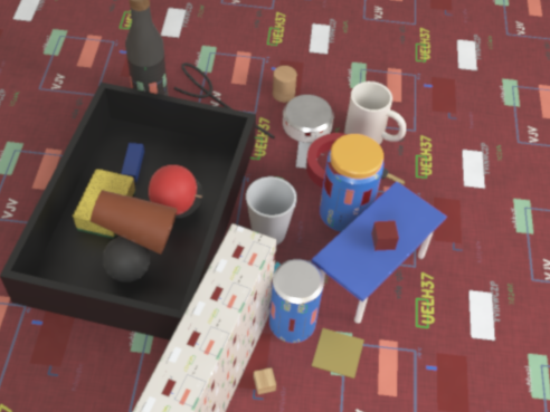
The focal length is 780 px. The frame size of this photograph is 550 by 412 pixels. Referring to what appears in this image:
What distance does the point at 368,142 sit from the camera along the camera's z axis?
44.33 inches

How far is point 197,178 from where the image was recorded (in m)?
1.257

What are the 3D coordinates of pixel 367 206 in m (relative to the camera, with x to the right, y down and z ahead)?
(0.137, 0.000, 1.160)

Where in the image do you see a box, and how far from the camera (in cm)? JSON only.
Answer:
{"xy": [206, 357], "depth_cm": 86.9}

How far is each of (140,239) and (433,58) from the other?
68.8cm

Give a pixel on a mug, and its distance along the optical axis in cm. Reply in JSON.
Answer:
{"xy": [369, 118], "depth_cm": 125.4}

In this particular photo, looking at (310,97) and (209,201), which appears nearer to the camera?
(209,201)

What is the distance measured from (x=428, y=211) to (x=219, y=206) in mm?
303

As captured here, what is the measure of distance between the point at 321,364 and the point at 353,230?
192 mm

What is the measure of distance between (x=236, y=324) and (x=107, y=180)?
405mm

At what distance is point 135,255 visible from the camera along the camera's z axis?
1095 mm

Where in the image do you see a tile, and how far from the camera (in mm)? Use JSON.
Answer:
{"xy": [338, 353], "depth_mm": 1086}

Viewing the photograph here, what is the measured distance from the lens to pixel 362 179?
1.105 m

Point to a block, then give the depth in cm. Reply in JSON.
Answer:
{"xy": [133, 161], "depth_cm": 124.8}

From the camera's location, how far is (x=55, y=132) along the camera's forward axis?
130.4 centimetres

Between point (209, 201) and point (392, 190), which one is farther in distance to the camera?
point (209, 201)

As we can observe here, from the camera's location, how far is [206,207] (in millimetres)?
1224

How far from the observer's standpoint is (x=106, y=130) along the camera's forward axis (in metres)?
1.308

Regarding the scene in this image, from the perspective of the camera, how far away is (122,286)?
1.133m

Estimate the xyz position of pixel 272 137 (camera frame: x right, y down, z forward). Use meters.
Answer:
(-0.005, -0.115, 1.314)
